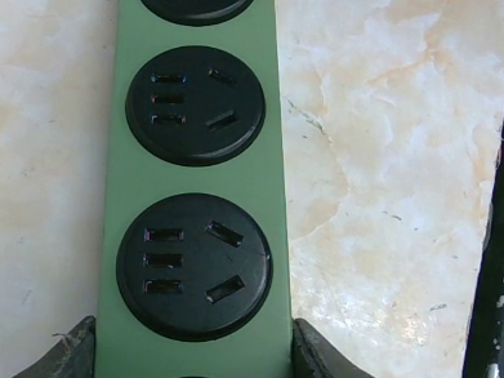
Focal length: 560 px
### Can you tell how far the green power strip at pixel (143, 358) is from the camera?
Depth: 0.125 m.

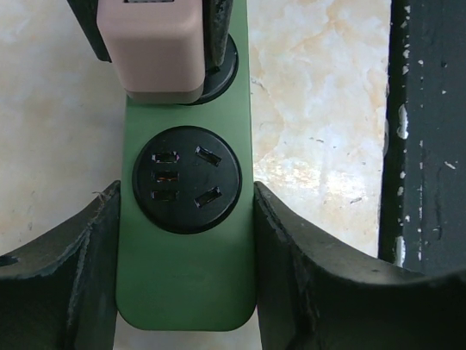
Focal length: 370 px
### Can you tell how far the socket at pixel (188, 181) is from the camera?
Depth: 0.123 m.

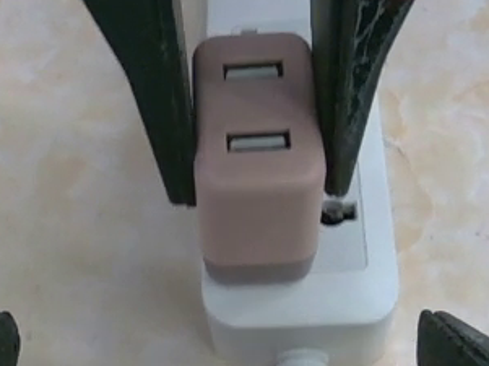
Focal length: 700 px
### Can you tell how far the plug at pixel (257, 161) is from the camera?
Depth: 0.135 m.

